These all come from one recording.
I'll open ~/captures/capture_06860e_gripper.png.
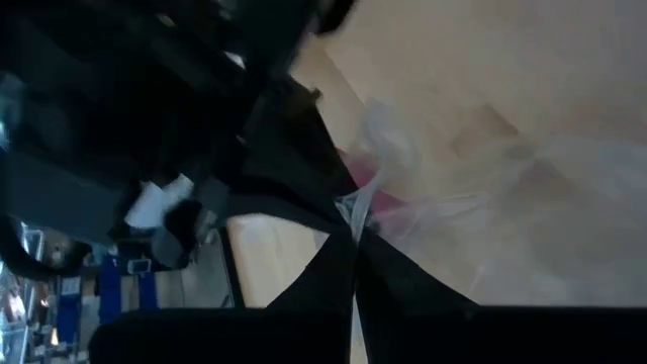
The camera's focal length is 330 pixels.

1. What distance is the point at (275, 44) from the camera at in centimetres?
11.6
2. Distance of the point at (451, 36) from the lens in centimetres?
26.1
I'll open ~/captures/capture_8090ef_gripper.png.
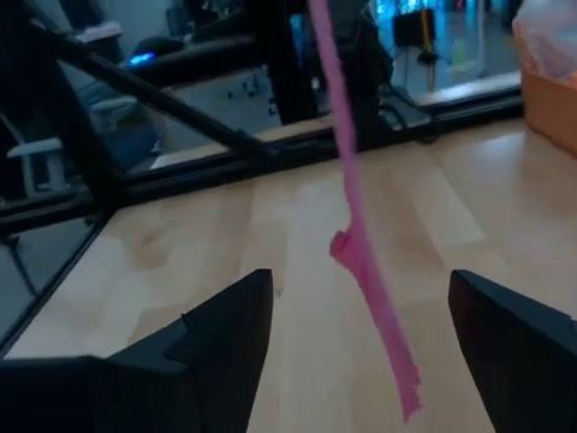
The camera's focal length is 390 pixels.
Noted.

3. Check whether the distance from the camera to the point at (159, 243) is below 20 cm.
Nope.
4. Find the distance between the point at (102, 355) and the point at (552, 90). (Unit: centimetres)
47.9
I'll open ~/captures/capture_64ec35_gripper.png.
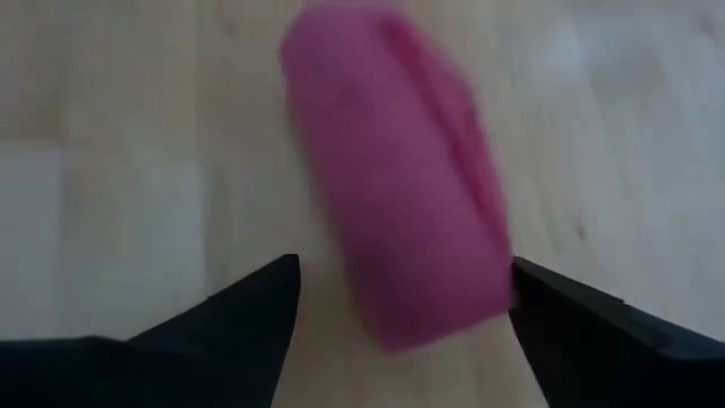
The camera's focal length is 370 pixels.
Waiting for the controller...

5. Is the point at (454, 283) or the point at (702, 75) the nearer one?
point at (454, 283)
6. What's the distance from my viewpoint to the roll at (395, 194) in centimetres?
10.0
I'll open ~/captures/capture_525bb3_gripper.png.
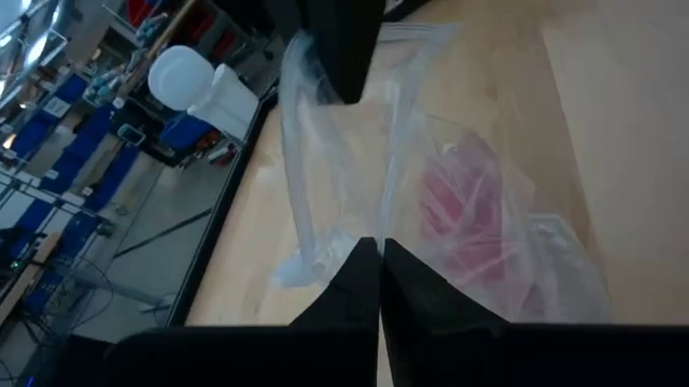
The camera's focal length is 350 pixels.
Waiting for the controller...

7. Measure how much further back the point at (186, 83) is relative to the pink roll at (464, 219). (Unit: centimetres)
207.0
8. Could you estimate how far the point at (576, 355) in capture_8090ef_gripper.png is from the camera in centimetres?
5.7
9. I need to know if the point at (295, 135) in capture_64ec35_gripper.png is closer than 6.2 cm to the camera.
Nope.
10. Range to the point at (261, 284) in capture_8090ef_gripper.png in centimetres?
9.4
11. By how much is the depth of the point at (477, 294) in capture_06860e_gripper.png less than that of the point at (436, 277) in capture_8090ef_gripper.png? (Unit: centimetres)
4.8
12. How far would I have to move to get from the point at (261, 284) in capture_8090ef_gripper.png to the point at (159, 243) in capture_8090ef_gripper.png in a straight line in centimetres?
38.5
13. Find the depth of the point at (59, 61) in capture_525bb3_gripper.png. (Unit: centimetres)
447.5
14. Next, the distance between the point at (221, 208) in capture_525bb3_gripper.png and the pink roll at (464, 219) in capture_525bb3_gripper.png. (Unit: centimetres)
42.5
